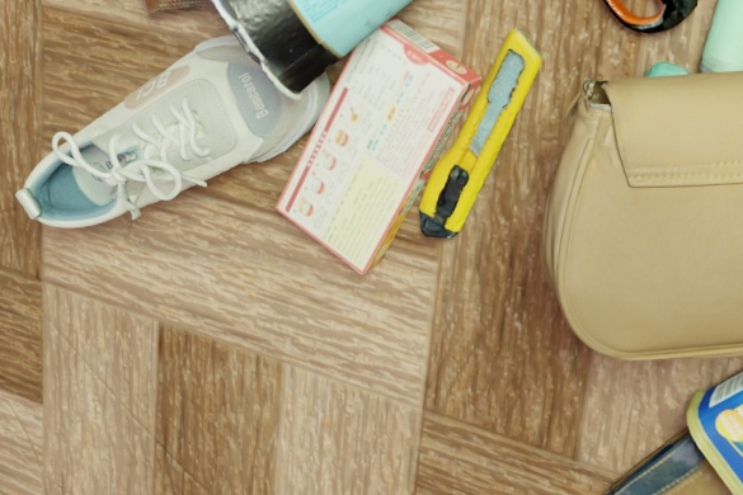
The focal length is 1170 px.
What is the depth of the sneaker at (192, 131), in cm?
77.5
